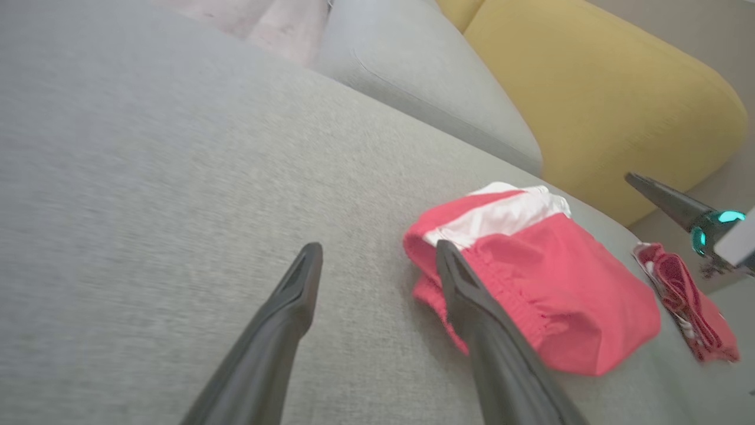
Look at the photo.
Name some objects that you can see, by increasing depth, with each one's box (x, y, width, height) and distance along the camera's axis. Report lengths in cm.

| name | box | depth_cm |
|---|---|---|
| gray sofa | [0, 0, 755, 425] | 15.4 |
| red and white cloth | [403, 182, 257, 193] | 26.6 |
| yellow cushion | [464, 0, 283, 225] | 67.9 |

